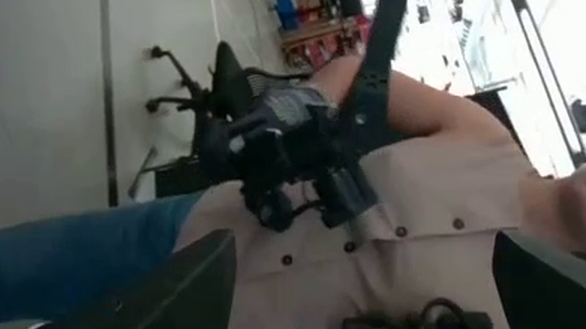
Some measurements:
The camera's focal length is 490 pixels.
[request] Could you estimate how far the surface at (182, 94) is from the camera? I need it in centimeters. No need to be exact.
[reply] 302 centimeters, roughly.
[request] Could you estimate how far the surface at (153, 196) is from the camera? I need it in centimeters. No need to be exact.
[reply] The surface at (153, 196) sits about 240 centimeters away.
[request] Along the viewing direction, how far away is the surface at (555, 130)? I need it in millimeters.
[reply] I'd say 3264 millimeters.
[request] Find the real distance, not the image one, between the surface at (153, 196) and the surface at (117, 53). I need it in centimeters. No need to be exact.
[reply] That's roughly 72 centimeters.
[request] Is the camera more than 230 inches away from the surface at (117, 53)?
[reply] No
